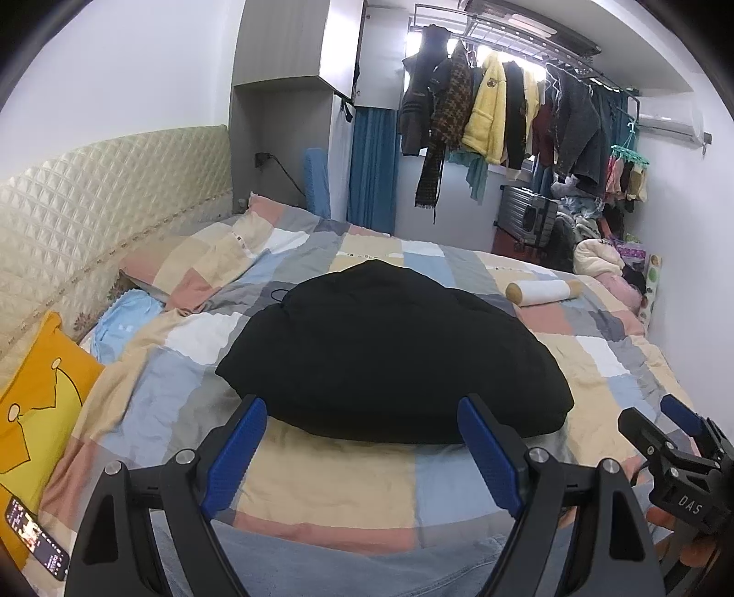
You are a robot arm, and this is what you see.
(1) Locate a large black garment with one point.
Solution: x=390, y=353
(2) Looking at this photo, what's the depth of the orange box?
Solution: The camera can't see the orange box from here.
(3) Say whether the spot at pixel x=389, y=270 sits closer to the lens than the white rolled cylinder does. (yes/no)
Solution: yes
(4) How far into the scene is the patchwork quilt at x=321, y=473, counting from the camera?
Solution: Close to 13.8 in.
